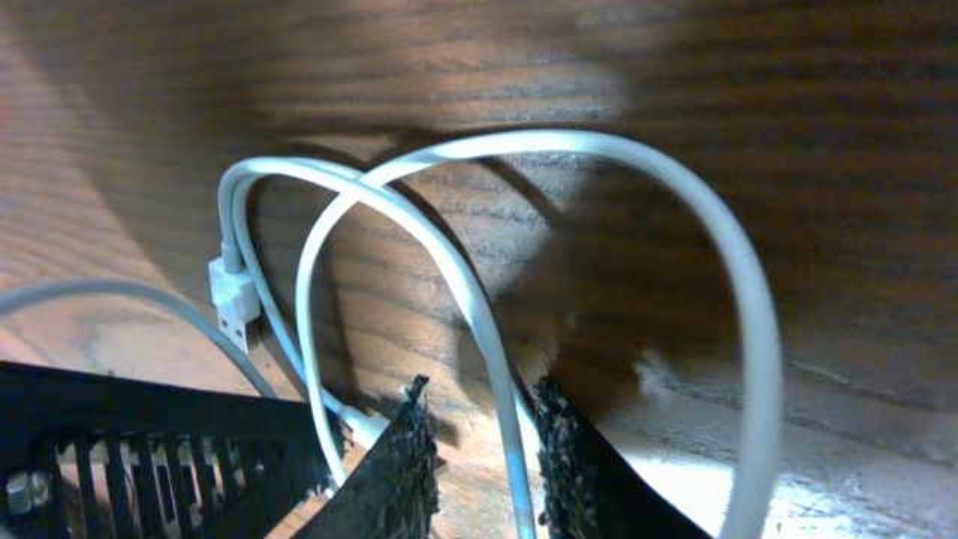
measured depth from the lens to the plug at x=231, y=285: 12.7 cm
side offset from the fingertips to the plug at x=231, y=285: 6.4 cm to the left
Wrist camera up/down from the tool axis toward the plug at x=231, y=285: up
